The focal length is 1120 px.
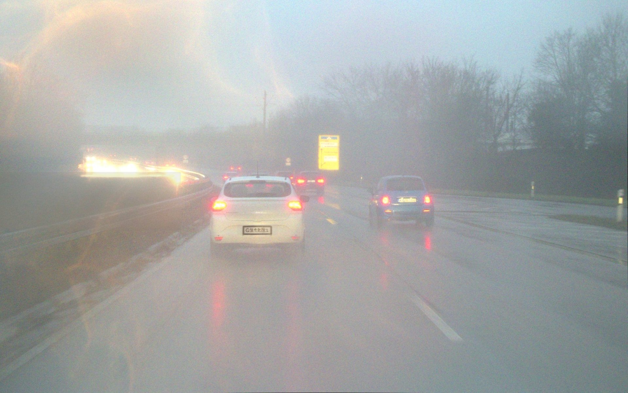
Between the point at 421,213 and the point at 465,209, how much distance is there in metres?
1.21

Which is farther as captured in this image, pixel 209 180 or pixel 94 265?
pixel 209 180

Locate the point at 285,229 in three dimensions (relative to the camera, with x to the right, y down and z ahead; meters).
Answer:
(-0.45, 0.63, 19.10)

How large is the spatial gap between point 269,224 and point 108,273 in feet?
11.7

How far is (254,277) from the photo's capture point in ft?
62.4

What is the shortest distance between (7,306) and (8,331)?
1.71 meters

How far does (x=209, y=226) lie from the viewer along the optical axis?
1894 cm

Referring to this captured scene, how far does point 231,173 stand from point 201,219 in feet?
3.08

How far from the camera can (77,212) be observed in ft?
63.1

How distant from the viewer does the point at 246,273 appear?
62.3ft

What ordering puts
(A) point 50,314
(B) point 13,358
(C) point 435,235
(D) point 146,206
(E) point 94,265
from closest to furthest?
(B) point 13,358, (A) point 50,314, (E) point 94,265, (D) point 146,206, (C) point 435,235

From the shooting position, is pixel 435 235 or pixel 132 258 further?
pixel 435 235

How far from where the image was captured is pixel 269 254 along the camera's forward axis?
19.1 meters

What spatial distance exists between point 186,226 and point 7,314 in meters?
7.74

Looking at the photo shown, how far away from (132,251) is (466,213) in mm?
12320

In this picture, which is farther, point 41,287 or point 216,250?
point 216,250

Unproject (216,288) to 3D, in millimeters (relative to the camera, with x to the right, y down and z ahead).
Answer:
(-1624, 1618, 19024)

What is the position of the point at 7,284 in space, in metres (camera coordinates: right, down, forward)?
(-3.90, 1.17, 14.34)

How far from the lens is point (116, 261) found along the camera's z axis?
18.7m

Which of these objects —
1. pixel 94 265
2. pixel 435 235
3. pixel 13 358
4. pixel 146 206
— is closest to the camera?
pixel 13 358

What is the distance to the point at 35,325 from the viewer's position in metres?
11.0

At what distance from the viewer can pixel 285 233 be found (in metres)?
19.1

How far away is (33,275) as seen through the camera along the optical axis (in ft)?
50.2
